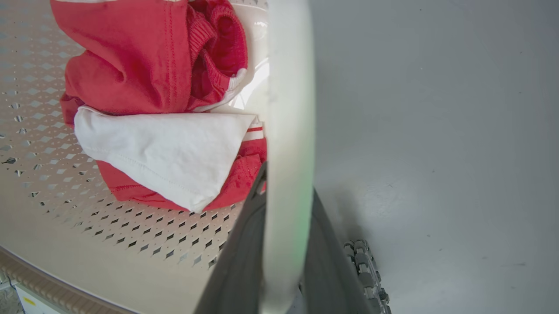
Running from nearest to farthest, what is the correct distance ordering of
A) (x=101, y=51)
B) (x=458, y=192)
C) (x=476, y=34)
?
(x=101, y=51), (x=476, y=34), (x=458, y=192)

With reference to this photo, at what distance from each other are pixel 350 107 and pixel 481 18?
24.0cm

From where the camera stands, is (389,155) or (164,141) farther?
(389,155)

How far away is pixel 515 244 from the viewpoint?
41.6 cm

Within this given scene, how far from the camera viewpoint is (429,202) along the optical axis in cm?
42.3

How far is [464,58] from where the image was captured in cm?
34.1

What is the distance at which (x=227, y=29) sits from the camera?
0.761 ft

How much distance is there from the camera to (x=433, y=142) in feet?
1.27

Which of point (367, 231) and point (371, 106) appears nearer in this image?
point (371, 106)

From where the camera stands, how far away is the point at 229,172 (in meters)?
0.22

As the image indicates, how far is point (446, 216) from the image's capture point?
1.393 feet

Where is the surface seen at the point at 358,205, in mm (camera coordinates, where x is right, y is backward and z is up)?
(169, -450, -107)

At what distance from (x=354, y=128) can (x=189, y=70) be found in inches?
12.04

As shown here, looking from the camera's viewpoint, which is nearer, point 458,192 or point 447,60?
point 447,60

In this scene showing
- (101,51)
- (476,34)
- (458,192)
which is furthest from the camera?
(458,192)

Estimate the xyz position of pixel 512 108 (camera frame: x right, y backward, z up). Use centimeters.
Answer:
(40.2, -34.9, 7.8)

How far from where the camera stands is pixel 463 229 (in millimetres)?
426

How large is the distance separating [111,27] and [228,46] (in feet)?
0.36

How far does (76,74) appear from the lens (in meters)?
0.20

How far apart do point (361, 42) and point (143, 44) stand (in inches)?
12.87

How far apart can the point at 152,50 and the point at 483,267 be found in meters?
0.71

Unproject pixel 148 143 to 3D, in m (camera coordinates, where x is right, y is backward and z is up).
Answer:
(-0.124, -0.207, 0.010)

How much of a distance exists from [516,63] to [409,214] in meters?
0.32
